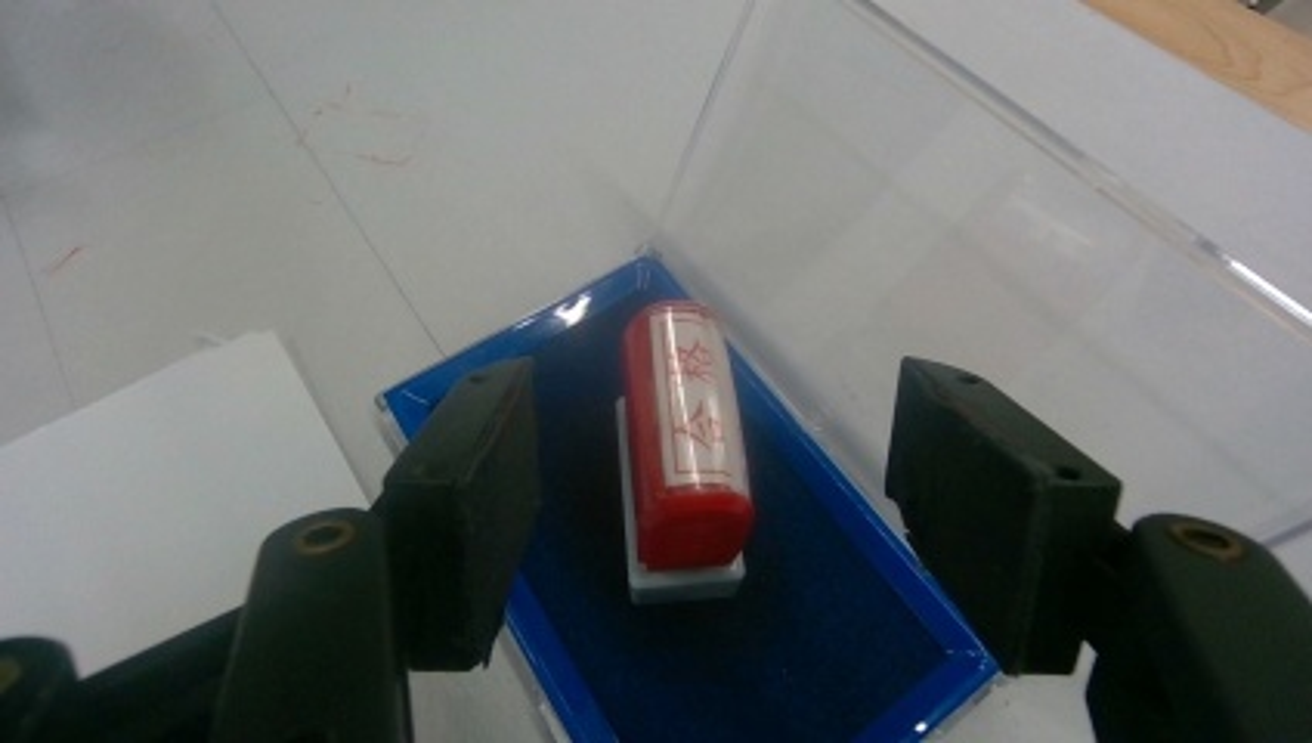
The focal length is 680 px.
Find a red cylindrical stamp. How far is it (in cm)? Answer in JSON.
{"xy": [694, 512], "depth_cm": 10.8}
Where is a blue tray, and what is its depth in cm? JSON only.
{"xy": [840, 657], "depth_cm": 14.0}
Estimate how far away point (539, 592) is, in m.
0.146
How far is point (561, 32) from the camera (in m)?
0.270
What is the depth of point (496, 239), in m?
0.216
